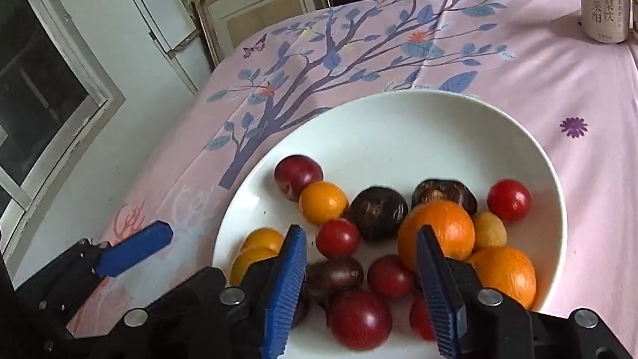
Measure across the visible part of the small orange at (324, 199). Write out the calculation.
Real size ≈ 3.3 cm
Edges: (306, 218), (337, 187)
Size in the image = √((337 − 306)² + (218 − 187)²) = 44 px
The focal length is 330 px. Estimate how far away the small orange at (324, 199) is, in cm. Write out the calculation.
Depth = focal length × real size ÷ size in the image = 330 × 3.3 ÷ 44 = 24.8 cm
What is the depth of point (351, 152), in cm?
30.0
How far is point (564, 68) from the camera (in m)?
0.296
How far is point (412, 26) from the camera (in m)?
0.453
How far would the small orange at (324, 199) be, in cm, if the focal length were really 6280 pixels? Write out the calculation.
Depth = focal length × real size ÷ size in the image = 6280 × 3.3 ÷ 44 = 471.0 cm
